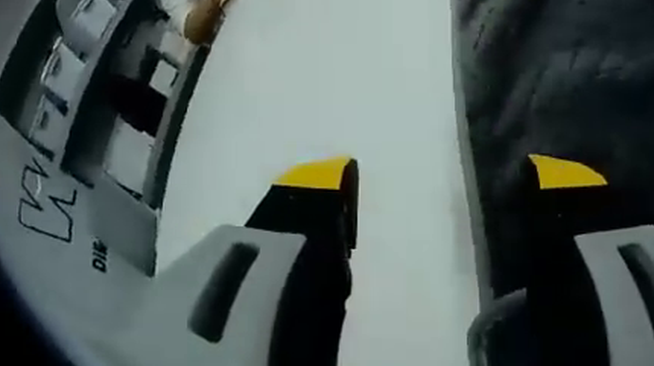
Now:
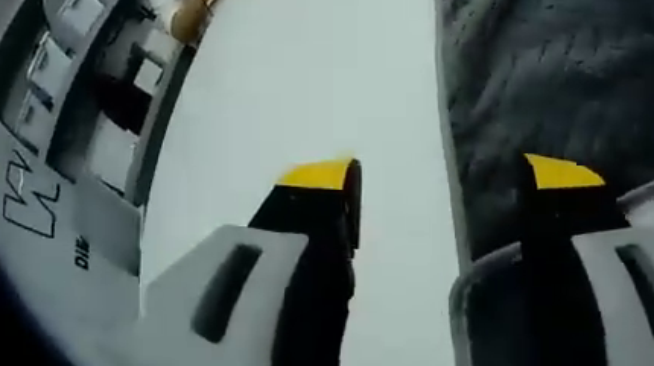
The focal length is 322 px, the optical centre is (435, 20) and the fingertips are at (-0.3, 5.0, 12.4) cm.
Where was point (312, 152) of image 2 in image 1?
[320, 154]
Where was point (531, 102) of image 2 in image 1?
[558, 109]
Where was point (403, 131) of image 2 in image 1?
[417, 137]
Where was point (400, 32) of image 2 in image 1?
[414, 31]
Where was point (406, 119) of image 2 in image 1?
[420, 124]
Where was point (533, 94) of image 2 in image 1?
[562, 103]
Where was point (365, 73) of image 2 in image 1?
[376, 74]
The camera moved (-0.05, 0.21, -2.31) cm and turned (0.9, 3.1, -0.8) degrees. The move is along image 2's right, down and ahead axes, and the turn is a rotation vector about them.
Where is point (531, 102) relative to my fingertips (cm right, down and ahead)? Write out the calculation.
In image 1: (558, 109)
Lens distortion: too large to triangulate
Depth ≈ 16.0 cm
Right of the camera ≈ 5.0 cm
Down from the camera ≈ 4.3 cm
From the fingertips = (right, down, depth) − fingertips = (5.0, 4.3, 16.0) − (-0.3, 5.0, 12.4) = (5.3, -0.7, 3.6) cm
Between the fingers? no
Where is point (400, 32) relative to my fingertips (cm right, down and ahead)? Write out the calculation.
In image 1: (414, 31)
Lens distortion: small
With the camera's turn undone = (414, 31) rotated by (-0.9, -3.1, 0.8) degrees = (396, 36)
Shift in x = 396 − 400 = -4 px, too small to triangulate
Depth ≈ 26.5 cm
Right of the camera = (x − centre x) × depth ÷ focal length = (400 − 435) × 26.5 ÷ 322 = -2.9 cm
Down from the camera = (y − centre y) × depth ÷ focal length = (32 − 20) × 26.5 ÷ 322 = 1.0 cm
From the fingertips = (right, down, depth) − fingertips = (-2.9, 1.0, 26.5) − (-0.3, 5.0, 12.4) = (-2.6, -4.0, 14.1) cm
Between the fingers? no
